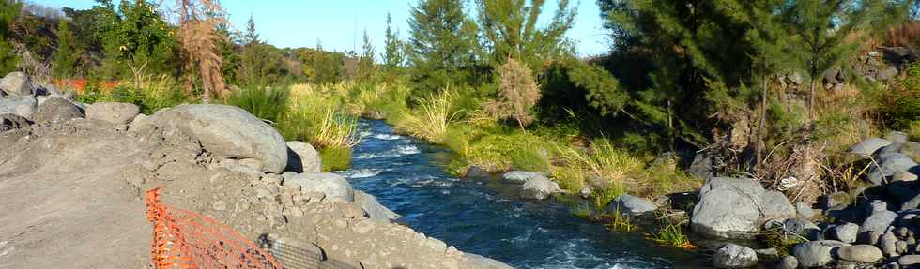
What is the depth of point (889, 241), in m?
5.484
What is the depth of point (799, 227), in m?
6.445
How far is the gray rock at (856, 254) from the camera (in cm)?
541.8
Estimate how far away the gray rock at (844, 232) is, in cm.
597.7
